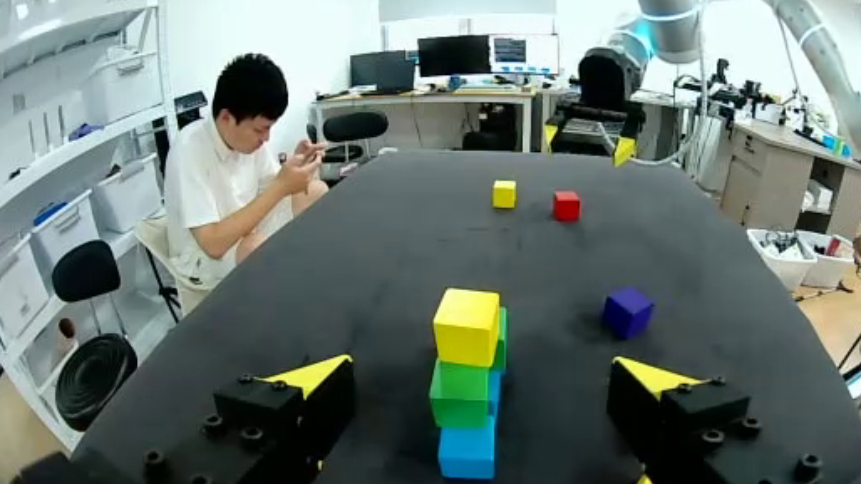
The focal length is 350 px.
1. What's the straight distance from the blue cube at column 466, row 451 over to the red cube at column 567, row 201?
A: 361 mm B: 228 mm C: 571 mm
A: 361 mm
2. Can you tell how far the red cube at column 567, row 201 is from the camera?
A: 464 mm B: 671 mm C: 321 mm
A: 464 mm
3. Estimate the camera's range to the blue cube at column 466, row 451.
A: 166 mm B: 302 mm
A: 166 mm
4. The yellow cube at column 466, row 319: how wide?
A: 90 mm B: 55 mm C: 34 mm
C: 34 mm
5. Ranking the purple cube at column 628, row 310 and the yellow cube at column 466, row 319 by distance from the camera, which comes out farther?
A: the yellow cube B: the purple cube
B: the purple cube
